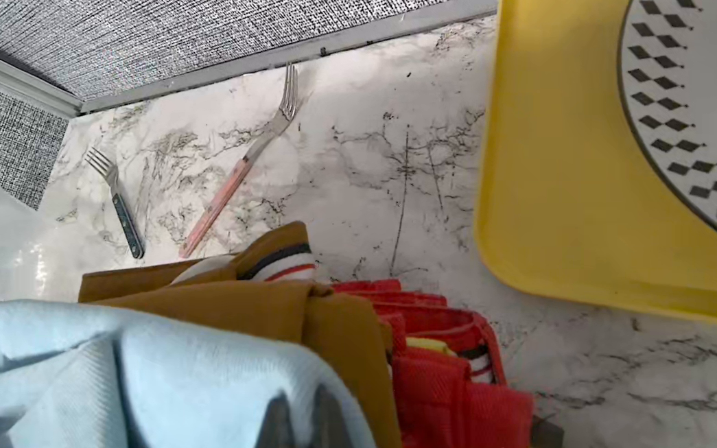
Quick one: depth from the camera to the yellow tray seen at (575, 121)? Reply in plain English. In this image, the depth of the yellow tray seen at (575, 121) is roughly 280 mm.
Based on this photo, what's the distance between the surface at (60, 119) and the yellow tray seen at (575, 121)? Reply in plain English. The 3D distance between the surface at (60, 119) and the yellow tray seen at (575, 121) comes to 883 mm.
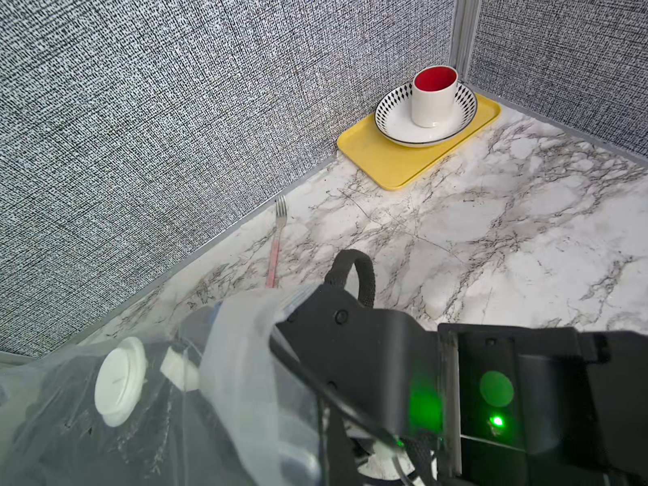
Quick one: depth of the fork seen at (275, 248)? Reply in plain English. In this image, the depth of the fork seen at (275, 248) is roughly 539 mm.
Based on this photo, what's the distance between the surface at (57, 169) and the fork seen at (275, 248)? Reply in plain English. The 3D distance between the surface at (57, 169) and the fork seen at (275, 248) comes to 366 mm.
